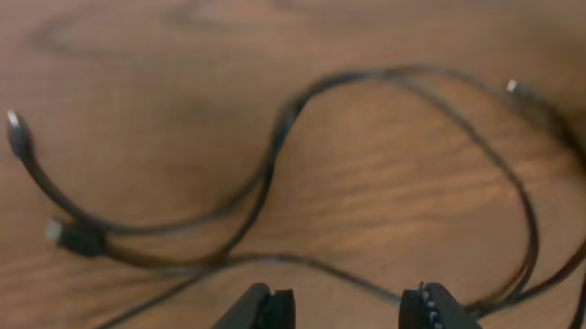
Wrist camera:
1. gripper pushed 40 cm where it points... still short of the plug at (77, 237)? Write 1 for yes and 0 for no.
0
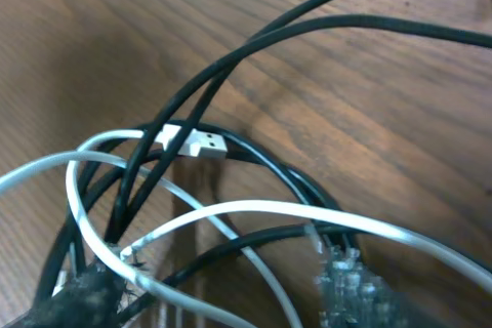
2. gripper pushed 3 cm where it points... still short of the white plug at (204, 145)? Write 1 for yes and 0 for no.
1
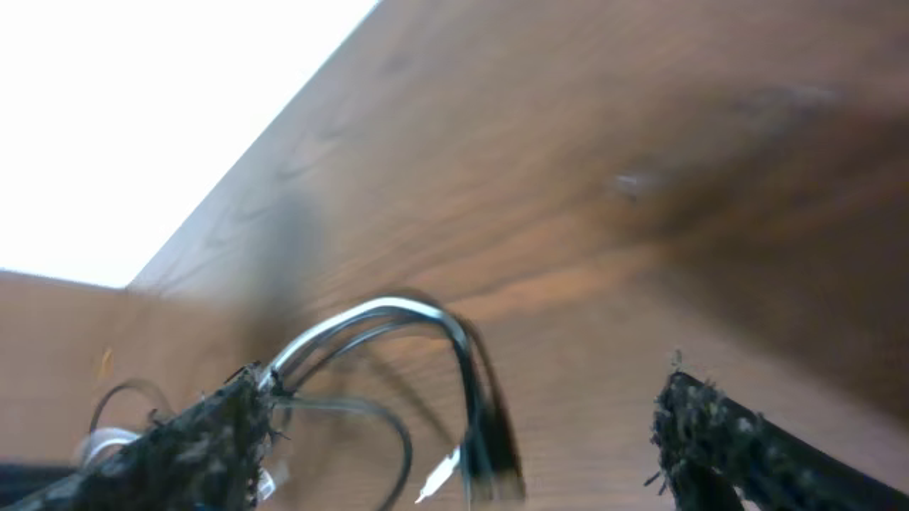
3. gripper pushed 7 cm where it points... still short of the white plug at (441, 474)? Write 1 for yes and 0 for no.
1
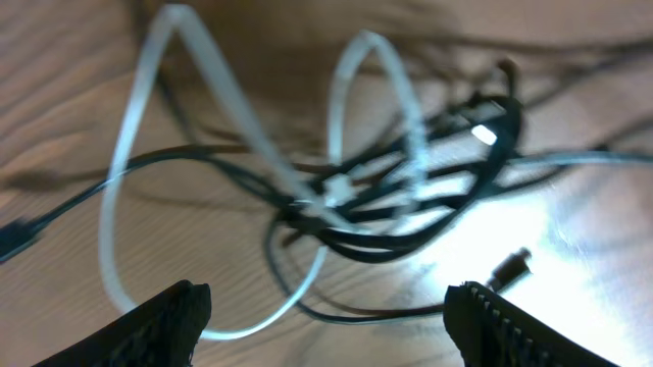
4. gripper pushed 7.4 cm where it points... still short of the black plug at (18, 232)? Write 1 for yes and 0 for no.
1
